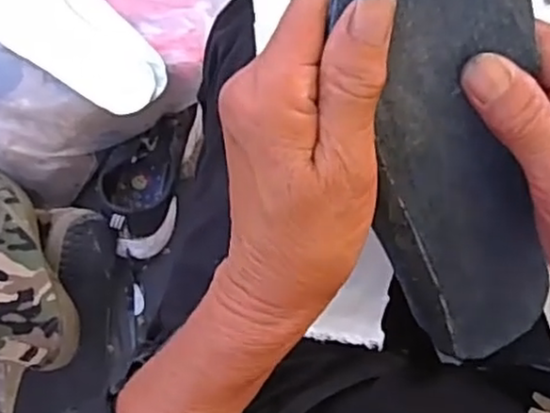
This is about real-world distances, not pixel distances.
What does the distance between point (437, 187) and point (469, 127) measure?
0.093 ft

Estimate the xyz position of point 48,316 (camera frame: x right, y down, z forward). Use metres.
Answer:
(-0.238, 0.116, 0.709)

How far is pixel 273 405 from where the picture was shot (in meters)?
0.398

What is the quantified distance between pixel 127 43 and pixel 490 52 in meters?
0.600

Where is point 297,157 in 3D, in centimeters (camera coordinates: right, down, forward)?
(0.7, -1.6, 23.6)

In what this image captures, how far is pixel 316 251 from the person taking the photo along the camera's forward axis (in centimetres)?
24.6

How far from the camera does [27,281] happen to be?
72.1cm

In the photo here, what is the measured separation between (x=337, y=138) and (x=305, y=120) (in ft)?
0.041

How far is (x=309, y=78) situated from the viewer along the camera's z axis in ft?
0.774

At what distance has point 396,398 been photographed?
41.2 centimetres

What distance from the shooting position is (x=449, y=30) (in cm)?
25.8

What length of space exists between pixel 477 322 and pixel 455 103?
5.79 inches

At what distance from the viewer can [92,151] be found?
2.736 ft

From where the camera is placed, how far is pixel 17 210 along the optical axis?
2.566ft

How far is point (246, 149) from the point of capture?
0.240 metres

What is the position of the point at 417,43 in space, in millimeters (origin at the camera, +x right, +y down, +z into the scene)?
(52, -58, 256)
